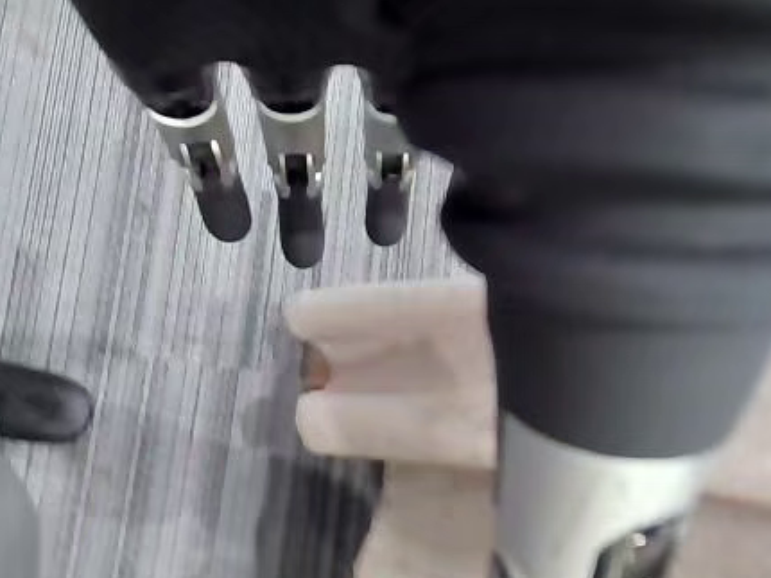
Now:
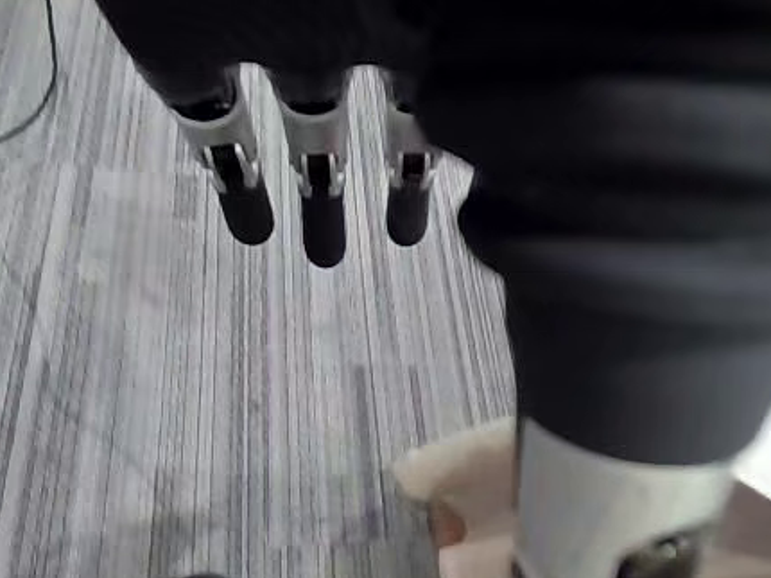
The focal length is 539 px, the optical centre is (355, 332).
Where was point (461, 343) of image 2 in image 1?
hidden
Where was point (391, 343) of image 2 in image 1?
hidden
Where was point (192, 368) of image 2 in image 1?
[75, 150]
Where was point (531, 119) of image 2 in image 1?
on the gripper
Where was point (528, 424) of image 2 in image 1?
on the gripper
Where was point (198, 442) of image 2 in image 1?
[70, 232]
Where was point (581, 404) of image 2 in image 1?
on the gripper
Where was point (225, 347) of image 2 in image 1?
[117, 135]
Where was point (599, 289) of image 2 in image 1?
on the gripper
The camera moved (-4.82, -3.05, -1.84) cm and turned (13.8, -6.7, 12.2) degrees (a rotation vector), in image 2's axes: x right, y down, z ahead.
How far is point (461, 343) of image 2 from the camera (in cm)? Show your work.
In image 1: hidden, so can't triangulate
Depth by eye ≈ 72.9 cm
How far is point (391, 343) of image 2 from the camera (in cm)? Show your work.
In image 1: hidden, so can't triangulate
Depth by eye ≈ 70.1 cm
